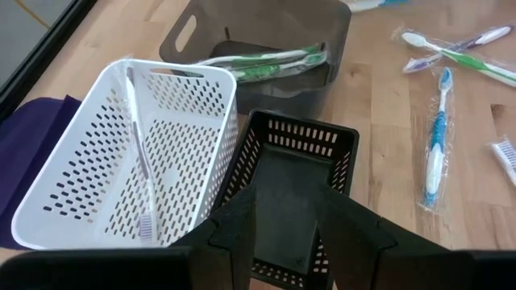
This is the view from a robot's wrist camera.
Question: how far left-right is the black bin at <294, 177> relative to the hand
Tell me briefly.
Answer: Something like 1.1 inches right.

Question: how much further does the gripper need to advance to be level with the purple toothbrush at <142, 161>
Tell me briefly.
Answer: 5.9 inches or so.

Question: What distance is the black bin at <294, 177> from the camera at? Tell me briefly.
Answer: I'd estimate 11.5 inches.

